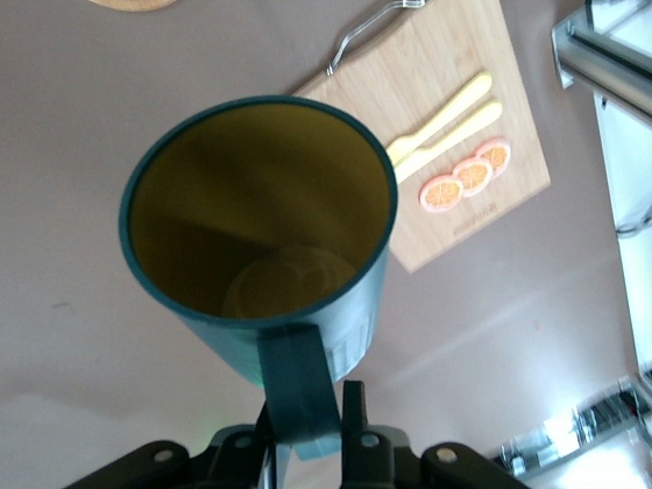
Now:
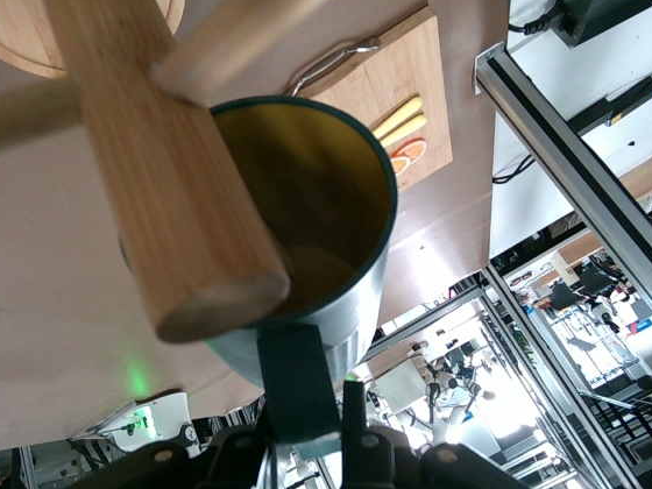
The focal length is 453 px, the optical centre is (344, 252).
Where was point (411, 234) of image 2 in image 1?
[519, 299]
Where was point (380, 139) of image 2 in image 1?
[444, 131]
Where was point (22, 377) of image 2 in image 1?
[87, 408]
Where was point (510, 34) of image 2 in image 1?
[594, 8]
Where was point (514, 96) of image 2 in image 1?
[604, 58]
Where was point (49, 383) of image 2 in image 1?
[113, 426]
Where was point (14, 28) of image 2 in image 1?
out of view
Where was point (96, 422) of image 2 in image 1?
out of view
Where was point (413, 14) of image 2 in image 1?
out of view
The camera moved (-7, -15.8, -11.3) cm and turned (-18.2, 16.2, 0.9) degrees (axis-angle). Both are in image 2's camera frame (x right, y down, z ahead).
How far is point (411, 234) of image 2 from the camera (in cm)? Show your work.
Match in image 1: (519, 299)
Lens distortion: small
Without the rotation = (519, 299) rotated by (18.2, -16.2, -0.9) degrees = (383, 152)
Parallax in y = 152 - 234 = -82 px
Pixels from centre = 152 - 252 = -100 px
Depth = (focal length * move down - pixels from centre * move ahead) / parallax = (453 * (-15.8) - (-100) * (-11.3)) / (-82) = (-7157.4 - 1130) / (-82) = -8287.4 / (-82) = 101.1 cm
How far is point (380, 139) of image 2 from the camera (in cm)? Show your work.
Match in image 1: (444, 131)
Lens distortion: small
Without the rotation = (444, 131) rotated by (18.2, -16.2, -0.9) degrees = (315, -40)
Parallax in y = -40 - 139 = -179 px
Pixels from centre = -40 - 252 = -292 px
Depth = (focal length * move down - pixels from centre * move ahead) / parallax = (453 * (-15.8) - (-292) * (-11.3)) / (-179) = (-7157.4 - 3299.6) / (-179) = -10457 / (-179) = 58.4 cm
